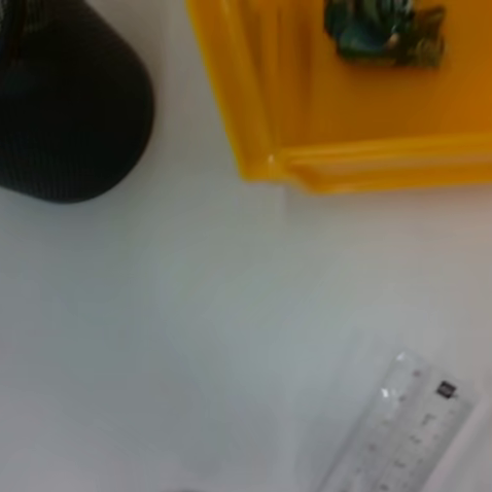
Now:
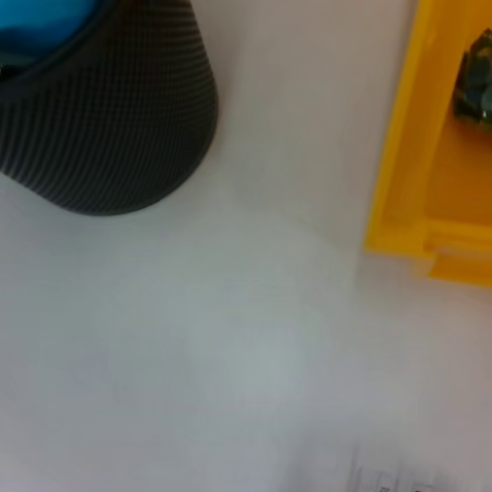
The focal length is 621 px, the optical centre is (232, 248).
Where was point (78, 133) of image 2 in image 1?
[18, 140]
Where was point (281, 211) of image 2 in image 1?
[219, 166]
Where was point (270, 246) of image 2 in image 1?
[215, 197]
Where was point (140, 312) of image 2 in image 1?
[125, 271]
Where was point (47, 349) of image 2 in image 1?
[61, 314]
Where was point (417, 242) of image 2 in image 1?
[278, 167]
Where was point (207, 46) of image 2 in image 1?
[136, 44]
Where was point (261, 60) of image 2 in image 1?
[181, 44]
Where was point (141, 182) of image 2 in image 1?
[97, 167]
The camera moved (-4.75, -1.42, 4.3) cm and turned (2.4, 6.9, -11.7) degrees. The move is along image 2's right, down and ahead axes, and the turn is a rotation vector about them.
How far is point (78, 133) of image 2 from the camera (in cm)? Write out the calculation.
Same point in image 1: (18, 140)
Lens distortion: small
With the camera's turn undone = (18, 140) rotated by (-2.4, -6.9, 11.7) degrees = (-42, 111)
Shift in x = -42 - 78 = -120 px
Pixels from centre = -42 - 232 = -274 px
Depth = (focal length × move right - pixels from centre × move ahead) / shift = (621 × (-4.75) - (-274) × 4.3) / (-120) = (-2949.75 - (-1178.2)) / (-120) = -1771.55 / (-120) = 14.8 cm
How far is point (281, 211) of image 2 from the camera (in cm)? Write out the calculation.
Same point in image 1: (219, 166)
Lens distortion: small
With the camera's turn undone = (219, 166) rotated by (-2.4, -6.9, 11.7) degrees = (159, 183)
Shift in x = 159 - 281 = -122 px
Pixels from centre = 159 - 232 = -73 px
Depth = (focal length × move right - pixels from centre × move ahead) / shift = (621 × (-4.75) - (-73) × 4.3) / (-122) = (-2949.75 - (-313.9)) / (-122) = -2635.85 / (-122) = 21.6 cm
